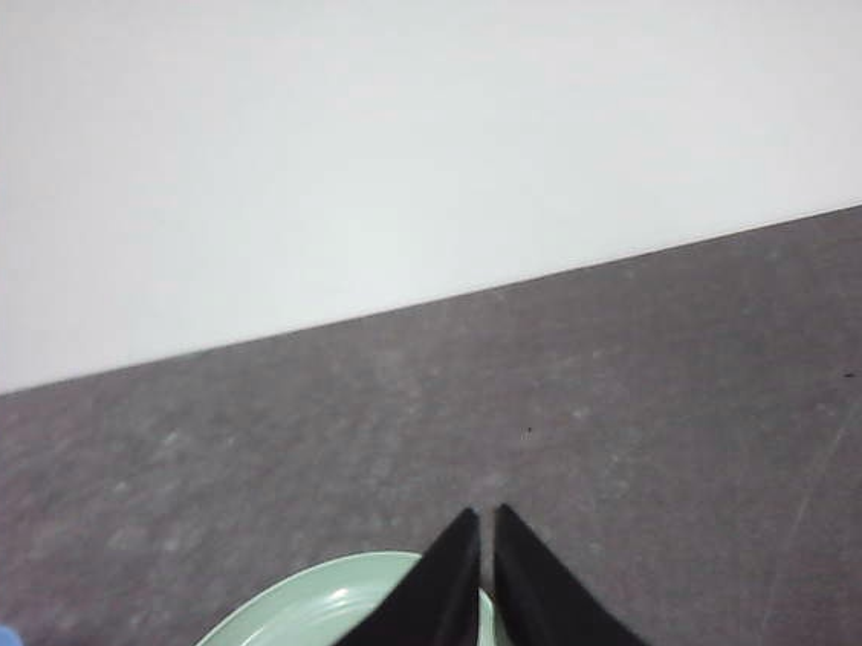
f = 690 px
Say right or left: where are the gripper jaws relative to the green plate seen at <278, 633> in the photo?
Right.

Would a 17 cm forward shift leave the gripper's fingertips beyond the green plate seen at <278, 633>? (yes/no)
No.

Gripper should back off from the green plate seen at <278, 633>. Down or up in the image?
Up.

